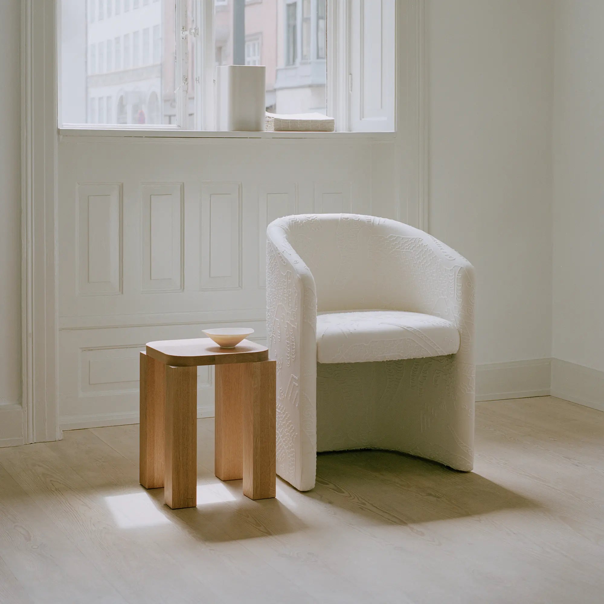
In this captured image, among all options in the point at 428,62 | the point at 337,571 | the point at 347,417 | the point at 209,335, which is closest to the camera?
the point at 337,571

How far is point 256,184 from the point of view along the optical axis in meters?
3.29

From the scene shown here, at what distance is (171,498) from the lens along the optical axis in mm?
2246

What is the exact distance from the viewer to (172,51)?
128 inches

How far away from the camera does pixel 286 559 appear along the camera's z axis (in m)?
1.93

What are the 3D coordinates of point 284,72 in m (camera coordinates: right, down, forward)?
(-0.07, -0.93, 3.44)

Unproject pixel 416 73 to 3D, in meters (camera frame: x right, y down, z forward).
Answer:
(0.45, -0.89, 3.33)

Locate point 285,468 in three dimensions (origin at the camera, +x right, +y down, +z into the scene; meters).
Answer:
(-0.05, 0.48, 2.46)

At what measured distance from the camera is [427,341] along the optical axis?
7.97 ft

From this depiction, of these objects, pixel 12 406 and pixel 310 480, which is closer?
pixel 310 480

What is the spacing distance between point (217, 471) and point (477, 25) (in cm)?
206

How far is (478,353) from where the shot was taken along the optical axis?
3539 mm

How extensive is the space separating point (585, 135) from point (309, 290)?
5.53ft

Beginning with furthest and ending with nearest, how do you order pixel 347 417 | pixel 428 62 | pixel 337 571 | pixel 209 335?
pixel 428 62, pixel 347 417, pixel 209 335, pixel 337 571

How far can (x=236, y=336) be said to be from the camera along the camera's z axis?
231cm

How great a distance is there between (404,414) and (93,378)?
1.16 metres

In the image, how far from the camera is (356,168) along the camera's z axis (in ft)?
11.2

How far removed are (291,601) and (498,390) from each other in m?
2.05

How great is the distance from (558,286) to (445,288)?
124 centimetres

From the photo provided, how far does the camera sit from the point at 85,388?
313cm

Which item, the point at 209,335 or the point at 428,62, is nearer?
the point at 209,335

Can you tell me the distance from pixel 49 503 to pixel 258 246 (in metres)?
1.36

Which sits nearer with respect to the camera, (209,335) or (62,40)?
(209,335)
